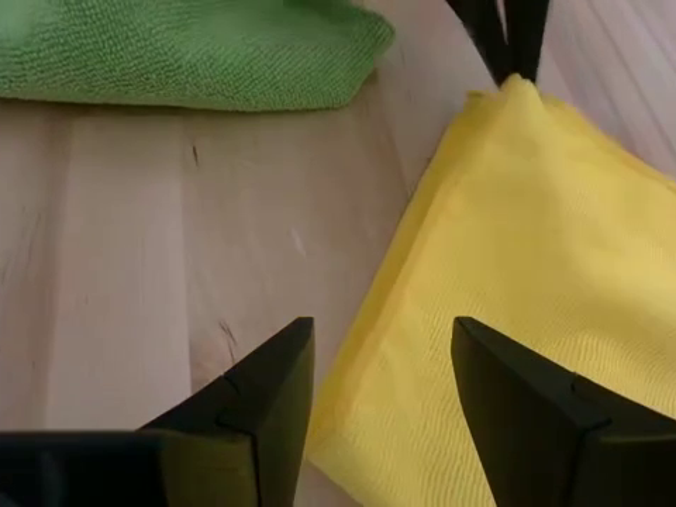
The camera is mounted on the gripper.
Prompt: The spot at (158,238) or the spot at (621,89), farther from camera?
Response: the spot at (621,89)

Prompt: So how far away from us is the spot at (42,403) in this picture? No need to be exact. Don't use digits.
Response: fourteen centimetres

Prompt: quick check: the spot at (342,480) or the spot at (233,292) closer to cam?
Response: the spot at (342,480)

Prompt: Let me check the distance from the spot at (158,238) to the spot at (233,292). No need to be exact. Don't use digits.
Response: three centimetres

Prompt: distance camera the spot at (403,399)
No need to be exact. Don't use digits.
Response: sixteen centimetres

